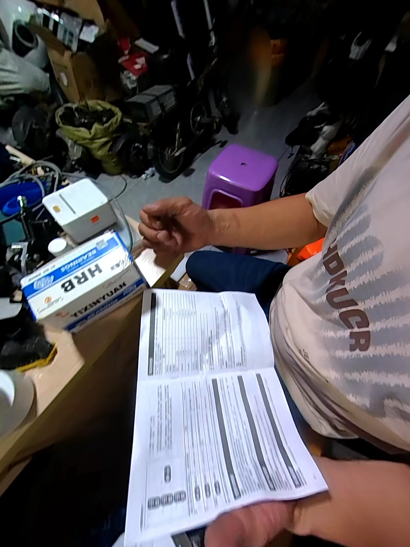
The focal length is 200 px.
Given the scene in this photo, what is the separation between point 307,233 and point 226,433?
14.49 inches

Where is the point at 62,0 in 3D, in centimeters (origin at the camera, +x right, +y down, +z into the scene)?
(-83.4, -159.7, 116.9)

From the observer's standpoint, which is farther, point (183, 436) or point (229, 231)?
point (229, 231)

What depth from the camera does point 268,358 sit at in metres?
0.330

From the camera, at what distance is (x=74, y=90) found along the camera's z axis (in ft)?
4.385

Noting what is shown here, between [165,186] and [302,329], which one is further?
[165,186]

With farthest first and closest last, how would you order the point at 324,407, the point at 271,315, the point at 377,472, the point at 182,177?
the point at 182,177
the point at 271,315
the point at 324,407
the point at 377,472

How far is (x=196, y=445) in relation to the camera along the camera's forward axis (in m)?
0.243

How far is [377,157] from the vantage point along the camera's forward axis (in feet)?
0.809

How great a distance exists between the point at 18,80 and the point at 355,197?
1.934 m

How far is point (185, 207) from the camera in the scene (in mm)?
317

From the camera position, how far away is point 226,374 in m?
0.308

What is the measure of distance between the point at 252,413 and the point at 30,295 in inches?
13.01

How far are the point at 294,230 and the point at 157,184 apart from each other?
1.440m

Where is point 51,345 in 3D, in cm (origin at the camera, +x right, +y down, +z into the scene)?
(-23.1, 10.9, 30.1)

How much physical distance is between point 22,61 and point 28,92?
142 millimetres

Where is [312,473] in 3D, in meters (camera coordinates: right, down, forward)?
(0.122, 0.227, 0.227)

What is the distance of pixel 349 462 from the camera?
26.2cm

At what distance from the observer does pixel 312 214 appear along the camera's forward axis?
0.389 meters

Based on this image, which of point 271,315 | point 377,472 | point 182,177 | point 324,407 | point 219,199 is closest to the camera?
point 377,472

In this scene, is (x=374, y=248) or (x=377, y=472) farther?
(x=377, y=472)

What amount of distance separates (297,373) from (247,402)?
142 mm

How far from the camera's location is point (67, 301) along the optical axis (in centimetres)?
24.9
